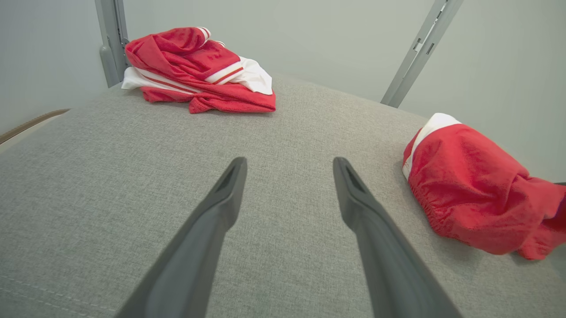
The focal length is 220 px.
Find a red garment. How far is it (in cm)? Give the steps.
Pixel: (175, 53)
Endpoints: (199, 27), (201, 112)
Span in the image = √((201 - 199)² + (112 - 27)²) = 85 px
Physical span ≈ 11.6 cm
Distance = focal length × physical span / span in the image = 220 × 11.6 / 85 = 30.0 cm
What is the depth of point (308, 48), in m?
0.729
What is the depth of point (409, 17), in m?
0.642
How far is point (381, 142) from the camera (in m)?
0.331
